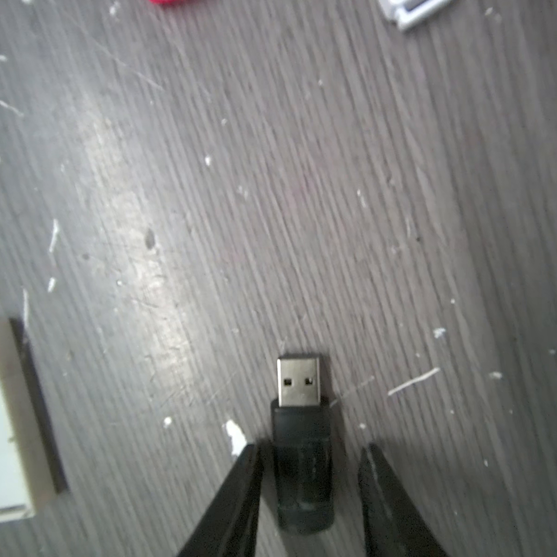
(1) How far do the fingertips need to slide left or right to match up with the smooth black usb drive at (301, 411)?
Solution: 0.5 cm to the left.
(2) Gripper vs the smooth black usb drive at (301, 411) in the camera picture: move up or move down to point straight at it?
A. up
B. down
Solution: A
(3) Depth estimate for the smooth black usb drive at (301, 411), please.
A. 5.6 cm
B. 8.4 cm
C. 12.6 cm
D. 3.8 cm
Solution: B
